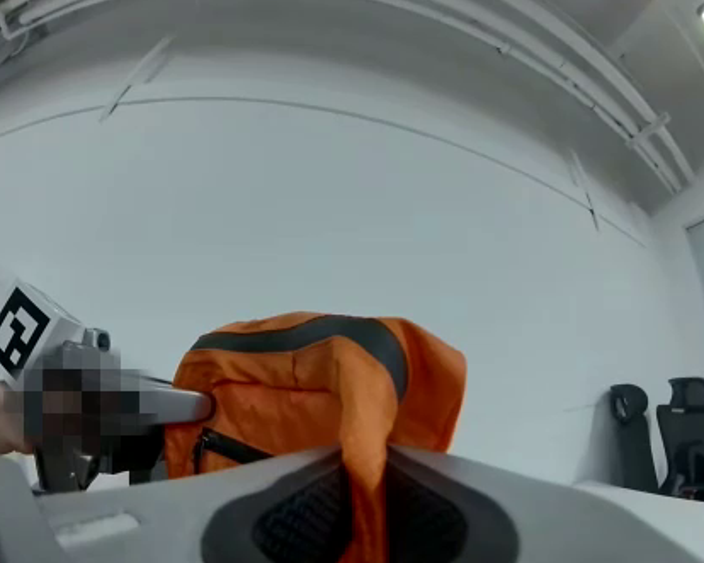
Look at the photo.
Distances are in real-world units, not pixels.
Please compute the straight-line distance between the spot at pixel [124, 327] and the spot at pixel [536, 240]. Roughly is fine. About 1.49m, straight-line.
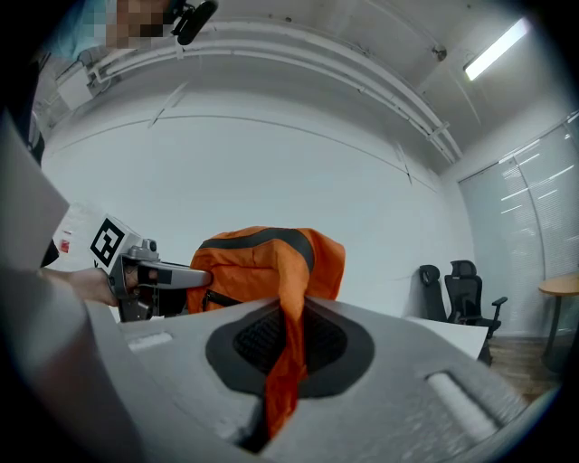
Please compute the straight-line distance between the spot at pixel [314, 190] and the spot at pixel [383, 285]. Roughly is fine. About 0.79m, straight-line.
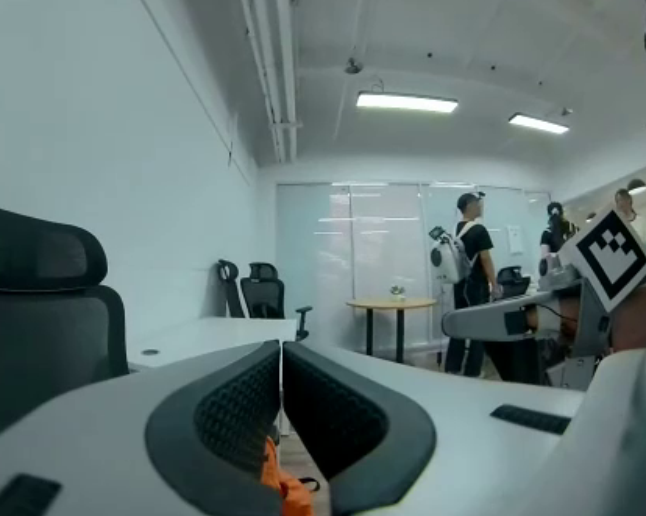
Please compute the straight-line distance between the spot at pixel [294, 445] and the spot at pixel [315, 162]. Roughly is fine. About 3.44m, straight-line.
